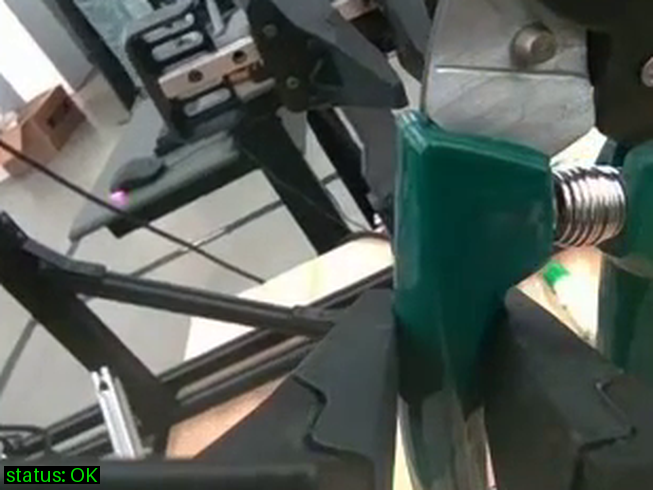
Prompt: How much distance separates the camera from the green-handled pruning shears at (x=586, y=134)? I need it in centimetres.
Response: 8.5

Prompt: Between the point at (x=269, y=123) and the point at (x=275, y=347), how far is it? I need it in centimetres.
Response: 50.7

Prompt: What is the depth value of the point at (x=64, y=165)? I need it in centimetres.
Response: 496.3

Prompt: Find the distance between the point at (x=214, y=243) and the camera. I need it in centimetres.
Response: 310.1

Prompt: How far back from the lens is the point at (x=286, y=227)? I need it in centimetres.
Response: 288.9

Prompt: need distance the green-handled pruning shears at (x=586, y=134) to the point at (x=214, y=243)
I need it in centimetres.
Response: 306.1

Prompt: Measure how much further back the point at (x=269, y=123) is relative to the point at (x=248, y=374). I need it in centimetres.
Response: 40.0

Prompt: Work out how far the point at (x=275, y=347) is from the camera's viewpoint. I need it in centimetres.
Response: 76.8

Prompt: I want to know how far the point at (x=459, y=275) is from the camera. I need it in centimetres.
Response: 8.9

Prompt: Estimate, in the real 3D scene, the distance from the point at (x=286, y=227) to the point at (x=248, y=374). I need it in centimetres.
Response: 214.2

